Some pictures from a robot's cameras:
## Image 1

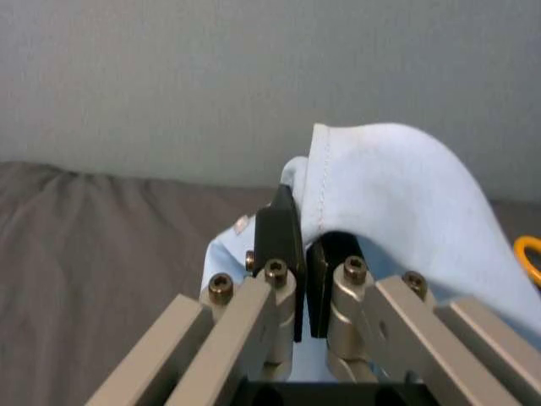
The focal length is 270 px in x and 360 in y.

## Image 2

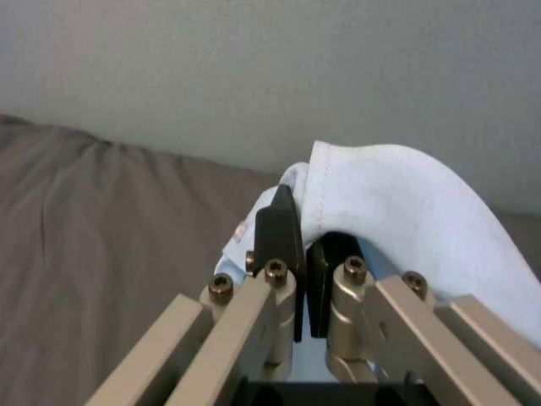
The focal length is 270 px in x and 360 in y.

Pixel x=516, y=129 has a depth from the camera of 14.0 inches.
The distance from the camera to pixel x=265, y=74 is 14.3 inches.
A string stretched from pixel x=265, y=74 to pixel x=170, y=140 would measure 7.4 inches.
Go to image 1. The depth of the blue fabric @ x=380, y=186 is 4.8 inches.
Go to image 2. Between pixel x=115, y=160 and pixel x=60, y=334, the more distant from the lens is pixel x=115, y=160.
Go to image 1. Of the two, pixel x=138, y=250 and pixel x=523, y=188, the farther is pixel x=523, y=188.
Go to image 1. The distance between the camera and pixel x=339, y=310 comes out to 3.8 inches.
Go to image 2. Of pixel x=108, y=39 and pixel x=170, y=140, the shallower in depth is pixel x=108, y=39.
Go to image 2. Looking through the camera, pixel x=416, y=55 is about 12.5 inches away.
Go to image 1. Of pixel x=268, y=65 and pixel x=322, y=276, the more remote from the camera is pixel x=268, y=65.
